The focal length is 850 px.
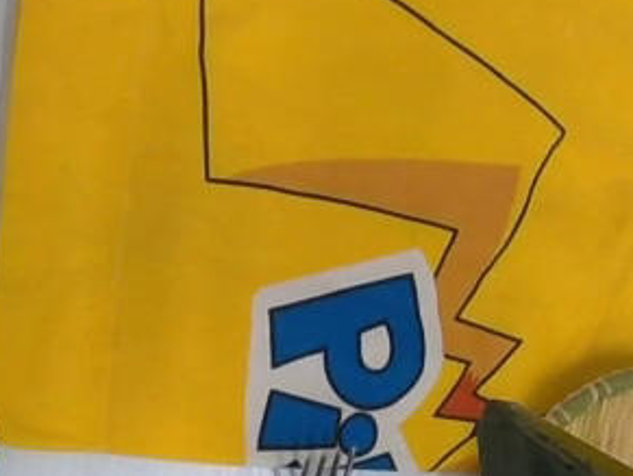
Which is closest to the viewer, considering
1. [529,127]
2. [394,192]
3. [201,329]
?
[201,329]

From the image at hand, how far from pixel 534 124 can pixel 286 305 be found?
12.9 centimetres

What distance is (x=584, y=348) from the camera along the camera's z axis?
373 millimetres

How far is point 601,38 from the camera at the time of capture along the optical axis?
374 millimetres

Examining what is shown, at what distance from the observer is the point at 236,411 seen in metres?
0.309

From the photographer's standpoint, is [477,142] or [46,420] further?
[477,142]

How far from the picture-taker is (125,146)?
29.1cm

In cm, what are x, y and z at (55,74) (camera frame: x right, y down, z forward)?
(-8.7, -5.4, 28.2)

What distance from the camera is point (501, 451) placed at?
14.0 cm

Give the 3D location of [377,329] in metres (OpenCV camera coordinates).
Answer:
(0.023, 0.036, 0.333)

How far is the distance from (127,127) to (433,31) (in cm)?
12.7

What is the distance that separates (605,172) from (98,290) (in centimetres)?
22.0

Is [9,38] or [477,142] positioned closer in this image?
[9,38]

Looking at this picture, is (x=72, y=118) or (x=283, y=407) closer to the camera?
(x=72, y=118)

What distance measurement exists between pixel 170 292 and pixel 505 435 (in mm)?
181

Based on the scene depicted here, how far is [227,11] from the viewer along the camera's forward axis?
30.7 centimetres

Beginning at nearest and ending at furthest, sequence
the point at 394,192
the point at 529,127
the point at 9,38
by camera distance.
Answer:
the point at 9,38, the point at 394,192, the point at 529,127

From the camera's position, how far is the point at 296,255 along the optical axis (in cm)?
31.9

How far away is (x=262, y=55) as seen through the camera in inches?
12.30

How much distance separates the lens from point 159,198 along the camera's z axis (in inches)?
11.68

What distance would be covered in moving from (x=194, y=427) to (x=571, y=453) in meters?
0.205

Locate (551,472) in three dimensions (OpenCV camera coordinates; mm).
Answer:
(32, 32, 117)

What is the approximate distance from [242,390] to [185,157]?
0.285ft
